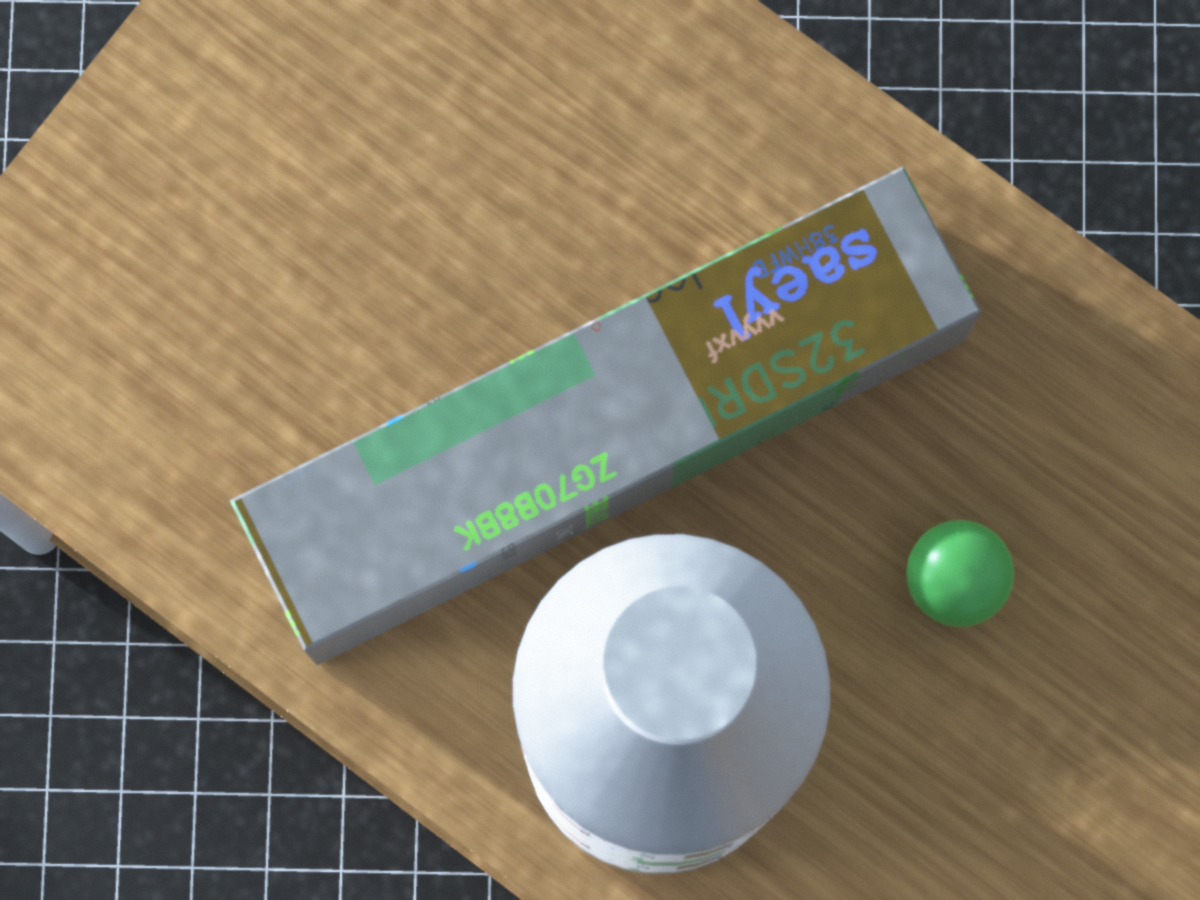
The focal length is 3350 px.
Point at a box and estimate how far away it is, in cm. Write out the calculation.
Position in the image: (607, 416)
Edges: (272, 583), (946, 246)
Apparent size = √((946 - 272)² + (583 - 246)²) = 754 px
Actual size ≈ 18.9 cm
Depth = focal length · actual size / apparent size = 3350 · 18.9 / 754 = 84.0 cm
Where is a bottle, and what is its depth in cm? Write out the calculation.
Position in the image: (669, 701)
Edges: (565, 576), (767, 819)
Apparent size = √((767 - 565)² + (819 - 576)²) = 316 px
Actual size ≈ 6.7 cm
Depth = focal length · actual size / apparent size = 3350 · 6.7 / 316 = 71.0 cm
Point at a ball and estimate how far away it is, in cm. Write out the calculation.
Position in the image: (960, 573)
Edges: (922, 610), (997, 535)
Apparent size = √((997 - 922)² + (610 - 535)²) = 106 px
Actual size ≈ 2.7 cm
Depth = focal length · actual size / apparent size = 3350 · 2.7 / 106 = 85.3 cm
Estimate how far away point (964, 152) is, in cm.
88.8
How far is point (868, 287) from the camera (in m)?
0.842
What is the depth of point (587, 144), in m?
0.888
